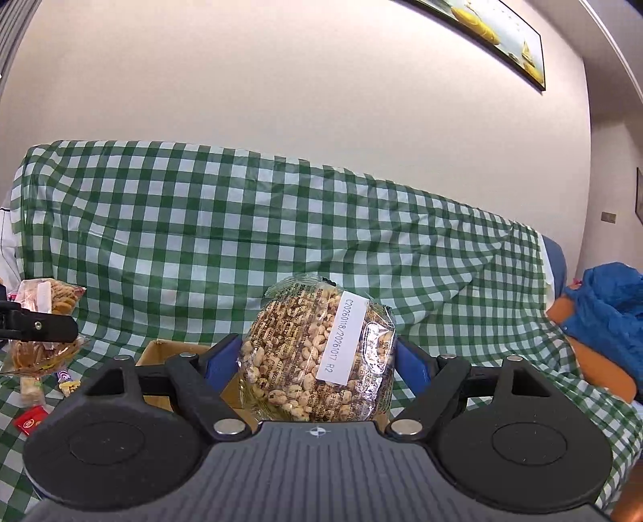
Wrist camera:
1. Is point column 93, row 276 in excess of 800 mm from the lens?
no
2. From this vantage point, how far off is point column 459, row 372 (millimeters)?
82
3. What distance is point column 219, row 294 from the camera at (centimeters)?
60.9
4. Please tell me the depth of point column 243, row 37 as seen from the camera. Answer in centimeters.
68.3
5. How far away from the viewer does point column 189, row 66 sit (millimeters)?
660
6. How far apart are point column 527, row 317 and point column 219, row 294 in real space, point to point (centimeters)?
100.2
